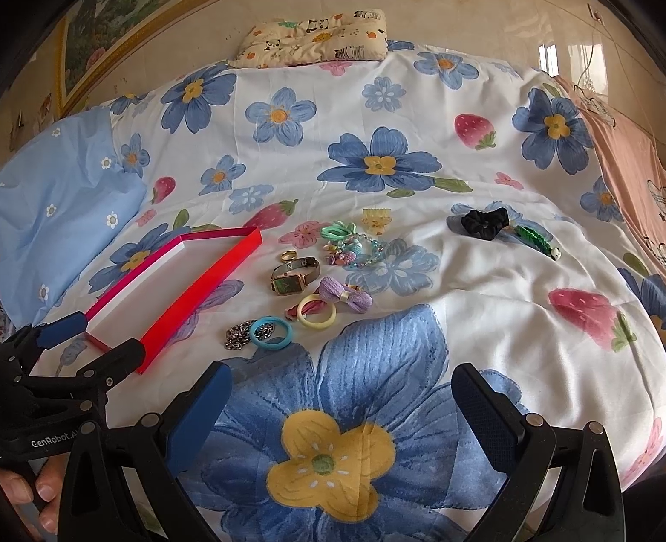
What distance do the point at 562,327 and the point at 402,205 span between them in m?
0.32

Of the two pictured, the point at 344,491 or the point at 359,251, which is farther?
the point at 359,251

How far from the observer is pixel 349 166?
0.61 meters

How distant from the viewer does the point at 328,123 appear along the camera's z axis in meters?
0.60

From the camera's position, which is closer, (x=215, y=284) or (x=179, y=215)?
(x=215, y=284)

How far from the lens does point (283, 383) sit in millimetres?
158

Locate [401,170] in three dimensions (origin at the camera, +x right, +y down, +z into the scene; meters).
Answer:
(0.157, -0.235, 0.564)

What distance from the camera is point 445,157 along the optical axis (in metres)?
0.56

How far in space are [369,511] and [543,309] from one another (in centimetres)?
22.8

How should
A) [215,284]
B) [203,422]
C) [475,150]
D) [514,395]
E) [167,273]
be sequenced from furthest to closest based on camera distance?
[475,150], [167,273], [215,284], [514,395], [203,422]

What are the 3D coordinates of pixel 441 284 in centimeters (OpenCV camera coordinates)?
(11.4, 1.4, 25.9)

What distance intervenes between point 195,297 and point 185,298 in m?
0.02

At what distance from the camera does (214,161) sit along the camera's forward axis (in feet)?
2.15

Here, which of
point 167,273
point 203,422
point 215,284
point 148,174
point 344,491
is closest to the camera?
point 203,422

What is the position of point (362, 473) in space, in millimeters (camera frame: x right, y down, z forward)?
(17, 120, 122)

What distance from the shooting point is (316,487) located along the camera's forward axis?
117 millimetres

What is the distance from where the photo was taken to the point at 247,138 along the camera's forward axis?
2.025ft

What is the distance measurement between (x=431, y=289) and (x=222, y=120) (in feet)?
2.24

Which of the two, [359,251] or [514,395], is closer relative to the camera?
[514,395]

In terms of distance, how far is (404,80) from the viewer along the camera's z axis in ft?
1.76

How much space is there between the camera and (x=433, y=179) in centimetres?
50.8

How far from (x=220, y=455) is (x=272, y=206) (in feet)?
1.56

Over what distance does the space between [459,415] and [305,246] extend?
0.30 m
